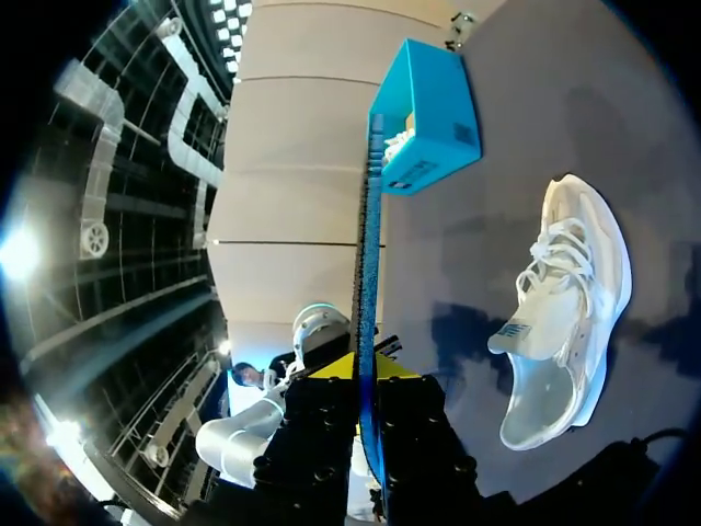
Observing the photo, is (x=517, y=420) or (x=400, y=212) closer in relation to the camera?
(x=517, y=420)

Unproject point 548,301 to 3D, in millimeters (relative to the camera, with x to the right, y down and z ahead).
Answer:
(140, 25, 136)

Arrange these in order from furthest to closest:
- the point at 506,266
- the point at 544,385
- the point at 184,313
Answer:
the point at 184,313 → the point at 506,266 → the point at 544,385

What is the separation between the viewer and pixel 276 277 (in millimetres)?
1672

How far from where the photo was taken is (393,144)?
510 millimetres

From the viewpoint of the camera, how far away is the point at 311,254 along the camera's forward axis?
5.427ft

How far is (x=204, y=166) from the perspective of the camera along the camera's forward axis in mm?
4408

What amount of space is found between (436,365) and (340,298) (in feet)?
4.620

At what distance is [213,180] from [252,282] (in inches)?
205.76

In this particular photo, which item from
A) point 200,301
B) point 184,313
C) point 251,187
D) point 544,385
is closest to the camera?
point 544,385

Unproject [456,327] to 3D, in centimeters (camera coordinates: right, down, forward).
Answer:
(18.9, 12.1, 44.7)

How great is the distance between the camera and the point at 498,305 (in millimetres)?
330

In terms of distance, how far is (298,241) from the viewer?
1607 millimetres

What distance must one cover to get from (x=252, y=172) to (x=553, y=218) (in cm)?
192.0

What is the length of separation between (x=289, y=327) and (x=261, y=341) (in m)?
0.308

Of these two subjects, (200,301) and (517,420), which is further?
(200,301)

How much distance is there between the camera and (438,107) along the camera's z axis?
32.6 centimetres

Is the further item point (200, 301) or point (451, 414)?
point (200, 301)

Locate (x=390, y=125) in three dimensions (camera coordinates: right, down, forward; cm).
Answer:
(8.3, -48.7, 66.8)

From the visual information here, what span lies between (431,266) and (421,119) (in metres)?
0.356

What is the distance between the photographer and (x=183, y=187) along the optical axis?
4135 mm

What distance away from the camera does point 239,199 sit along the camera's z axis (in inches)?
59.67

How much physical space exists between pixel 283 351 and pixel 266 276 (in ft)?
2.391
